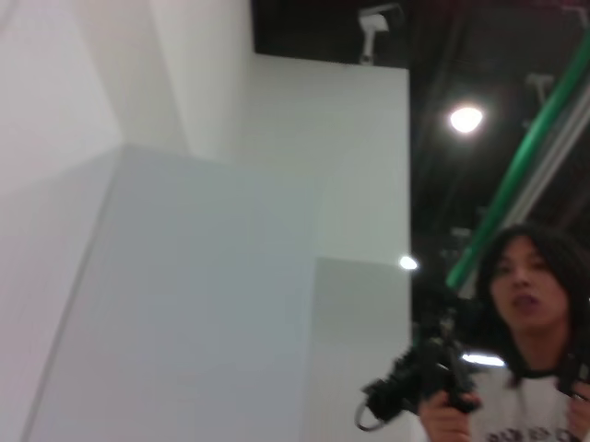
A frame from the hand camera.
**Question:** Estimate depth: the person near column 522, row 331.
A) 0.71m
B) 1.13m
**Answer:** B) 1.13m

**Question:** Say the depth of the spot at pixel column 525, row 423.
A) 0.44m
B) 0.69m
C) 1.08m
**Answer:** C) 1.08m

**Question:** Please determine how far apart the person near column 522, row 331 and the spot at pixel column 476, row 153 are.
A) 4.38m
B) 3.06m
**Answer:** B) 3.06m

